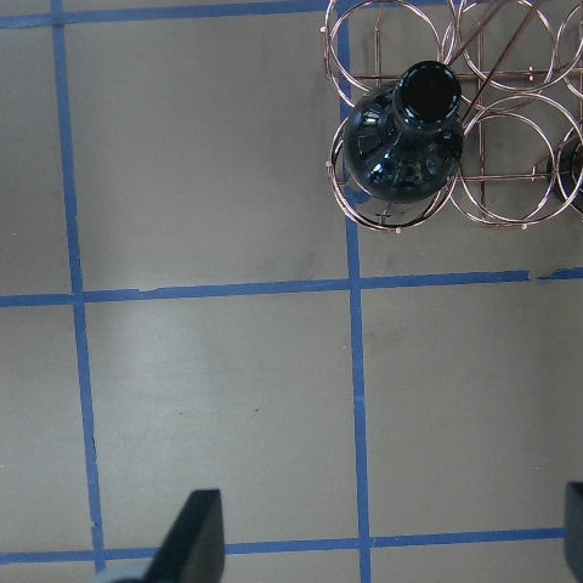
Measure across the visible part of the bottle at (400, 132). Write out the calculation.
Physical size: about 6.8 cm
Edges: (344, 132), (462, 132)
Size in pixels = 462 - 344 = 118 px
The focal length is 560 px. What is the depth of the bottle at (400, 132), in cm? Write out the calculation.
Distance from the camera = focal length * physical size / size in pixels = 560 * 6.8 / 118 = 32.3 cm
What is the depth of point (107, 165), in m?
0.485
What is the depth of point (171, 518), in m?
0.514
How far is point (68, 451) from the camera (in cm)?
50.7
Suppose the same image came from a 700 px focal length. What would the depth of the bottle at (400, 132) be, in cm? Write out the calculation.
Distance from the camera = focal length * physical size / size in pixels = 700 * 6.8 / 118 = 40.3 cm
